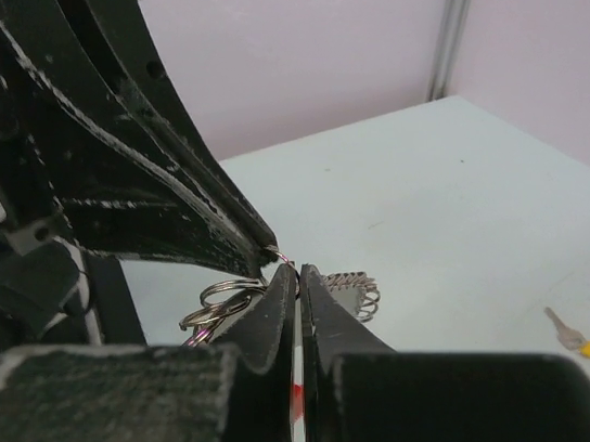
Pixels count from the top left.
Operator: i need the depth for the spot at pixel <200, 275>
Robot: roughly 49.9 cm
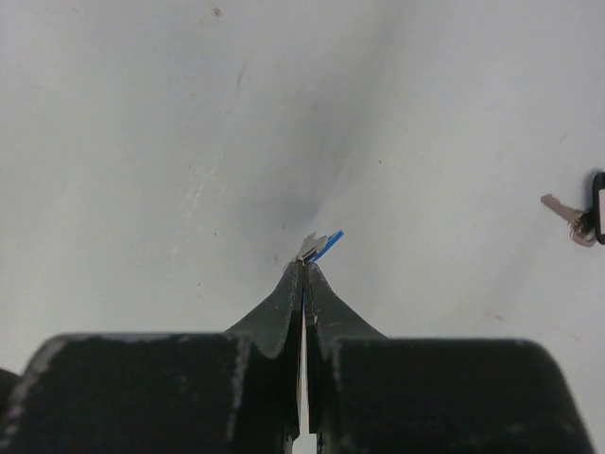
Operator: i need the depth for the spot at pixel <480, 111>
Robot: roughly 22.8 cm
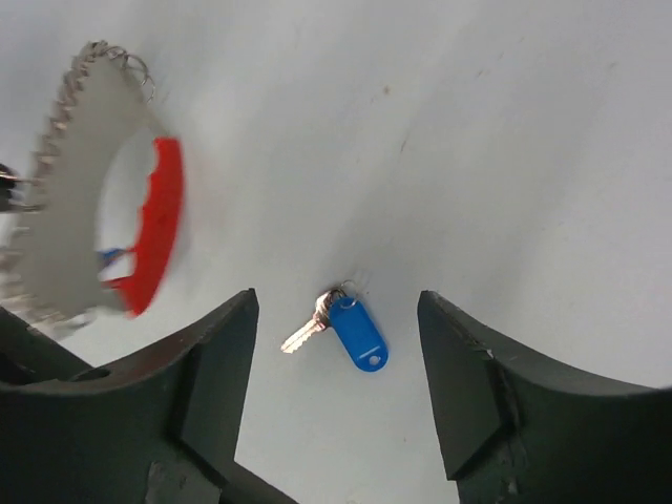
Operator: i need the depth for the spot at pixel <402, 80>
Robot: roughly 25.6 cm
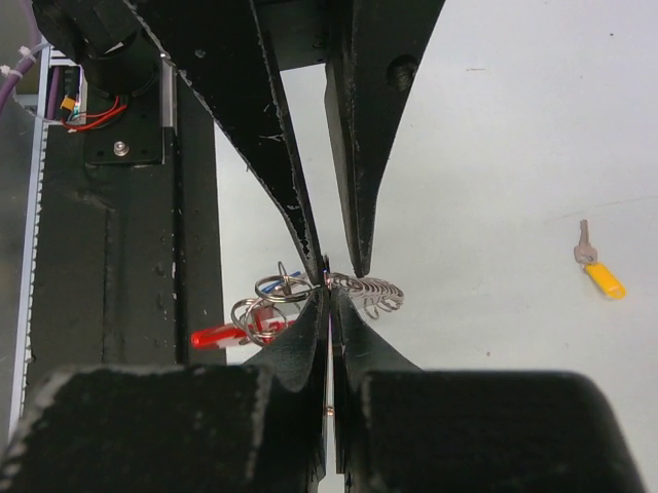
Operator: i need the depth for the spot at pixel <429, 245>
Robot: roughly 41.1 cm
